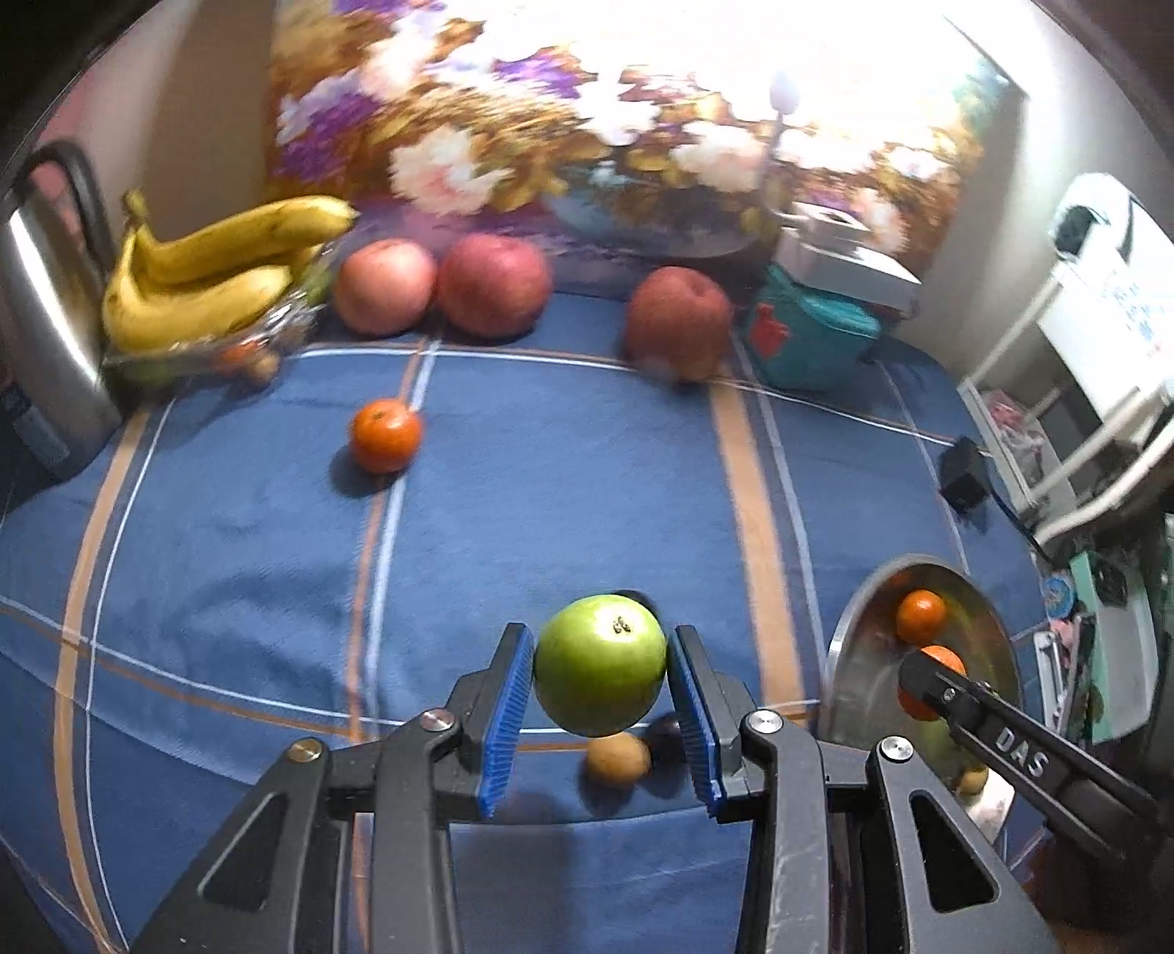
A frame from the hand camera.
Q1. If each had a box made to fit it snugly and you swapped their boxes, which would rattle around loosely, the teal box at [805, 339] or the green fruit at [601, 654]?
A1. the green fruit

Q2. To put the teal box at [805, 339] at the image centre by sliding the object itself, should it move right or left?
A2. left

